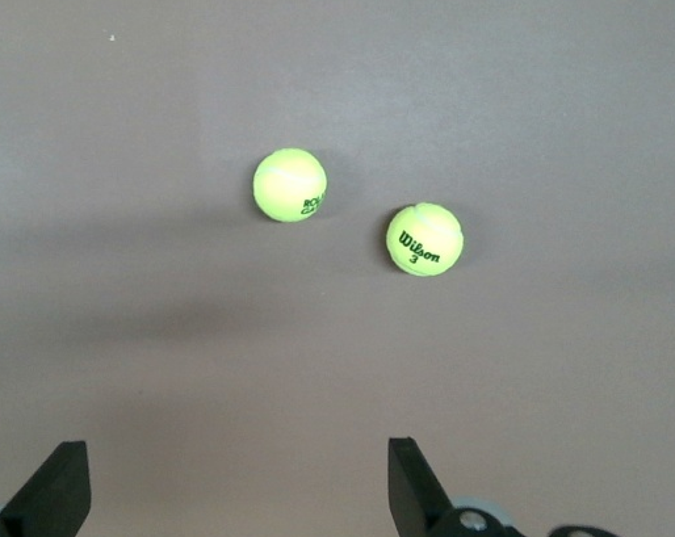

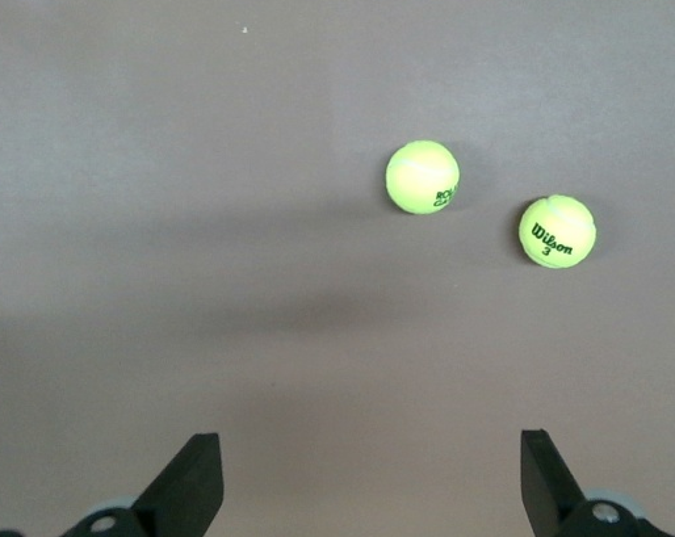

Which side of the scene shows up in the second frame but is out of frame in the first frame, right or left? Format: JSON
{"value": "left"}

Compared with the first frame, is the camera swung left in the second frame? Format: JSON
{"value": "yes"}

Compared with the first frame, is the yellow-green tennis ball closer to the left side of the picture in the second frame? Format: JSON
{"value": "no"}

